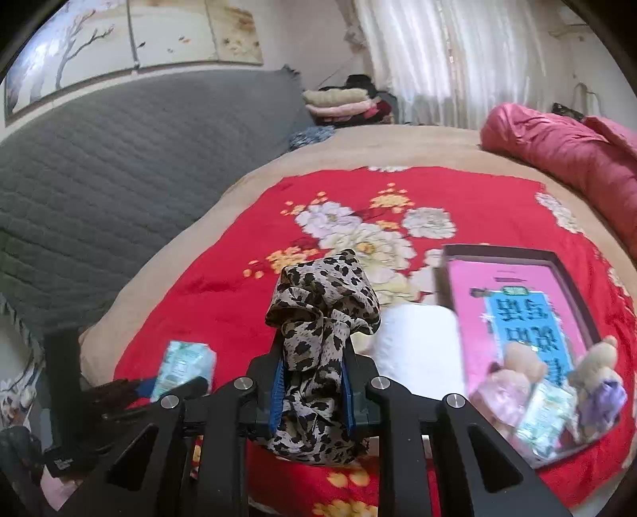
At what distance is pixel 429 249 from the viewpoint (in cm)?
37.5

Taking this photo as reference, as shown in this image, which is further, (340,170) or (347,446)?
(340,170)

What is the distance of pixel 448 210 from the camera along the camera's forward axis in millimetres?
455

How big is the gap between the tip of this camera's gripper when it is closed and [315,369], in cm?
3.7

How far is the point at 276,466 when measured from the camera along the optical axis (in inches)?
7.04

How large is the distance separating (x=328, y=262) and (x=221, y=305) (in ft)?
0.938

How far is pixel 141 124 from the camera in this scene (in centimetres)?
50.9

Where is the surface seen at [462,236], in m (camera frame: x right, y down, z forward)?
(0.274, -0.067, 0.392)

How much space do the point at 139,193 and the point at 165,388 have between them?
1.963 ft

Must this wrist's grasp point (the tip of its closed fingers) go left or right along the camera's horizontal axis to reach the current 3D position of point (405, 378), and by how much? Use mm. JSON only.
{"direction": "right", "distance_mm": 64}

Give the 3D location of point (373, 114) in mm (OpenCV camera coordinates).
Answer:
(457, -1221, 1580)

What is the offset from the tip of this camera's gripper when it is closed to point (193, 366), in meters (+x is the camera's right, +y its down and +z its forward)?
(-0.114, 0.052, 0.069)

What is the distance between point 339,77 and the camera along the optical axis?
80.29 inches

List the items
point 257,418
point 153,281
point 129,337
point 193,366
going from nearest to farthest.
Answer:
point 257,418 < point 193,366 < point 129,337 < point 153,281

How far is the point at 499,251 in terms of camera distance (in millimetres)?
298

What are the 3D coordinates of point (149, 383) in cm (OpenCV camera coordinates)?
(-16.4, 11.0, 18.6)

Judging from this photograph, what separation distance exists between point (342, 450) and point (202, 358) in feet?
0.575

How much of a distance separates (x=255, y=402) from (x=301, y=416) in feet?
0.063

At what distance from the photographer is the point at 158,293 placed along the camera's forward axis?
42.2 centimetres

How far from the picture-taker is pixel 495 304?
0.253 meters

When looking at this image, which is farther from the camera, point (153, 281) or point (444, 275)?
point (153, 281)

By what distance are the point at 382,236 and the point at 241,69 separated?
57.42 inches

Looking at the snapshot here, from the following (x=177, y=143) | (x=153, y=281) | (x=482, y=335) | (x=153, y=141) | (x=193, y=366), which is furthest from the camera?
(x=177, y=143)

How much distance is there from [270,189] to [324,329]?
2.174 ft

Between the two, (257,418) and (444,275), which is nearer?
(257,418)

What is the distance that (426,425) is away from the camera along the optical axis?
0.203 ft

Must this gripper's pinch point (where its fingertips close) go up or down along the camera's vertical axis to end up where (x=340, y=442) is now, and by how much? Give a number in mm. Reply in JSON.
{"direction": "down", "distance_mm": 29}
